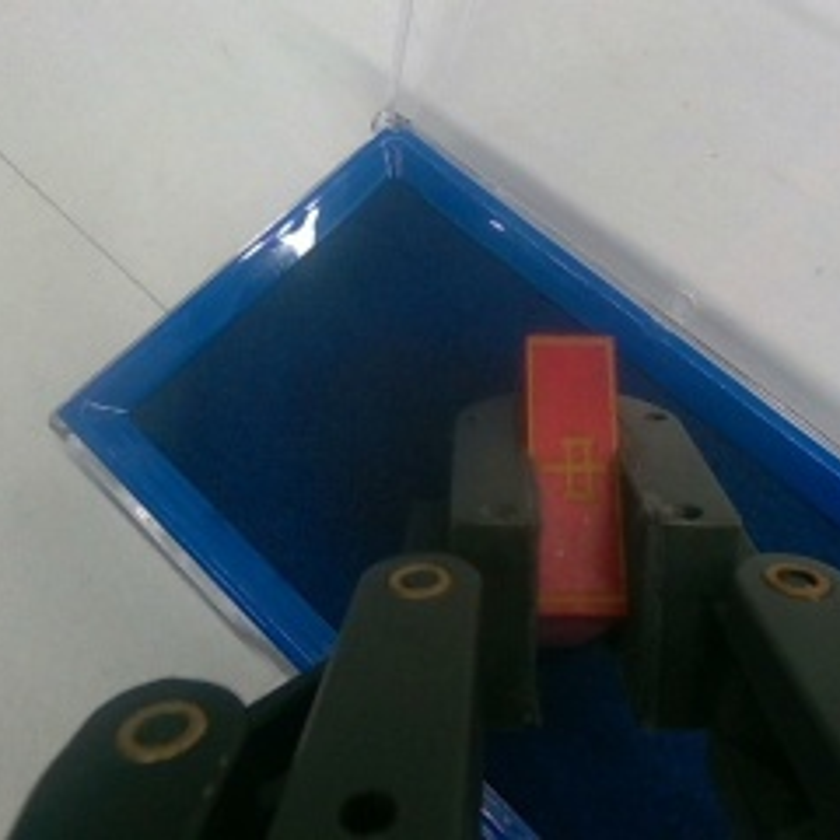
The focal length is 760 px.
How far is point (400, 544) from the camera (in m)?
0.122
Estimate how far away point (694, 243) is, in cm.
15.8
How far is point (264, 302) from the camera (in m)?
0.138
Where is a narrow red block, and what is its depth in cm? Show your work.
Position in the image: (568, 358)
Edge pixels: (568, 339), (582, 640)
Apparent size = √((582 − 568)² + (640 − 339)²) = 301 px
Physical size ≈ 3.6 cm
Depth = focal length × physical size ÷ apparent size = 760 × 3.6 ÷ 301 = 9.1 cm
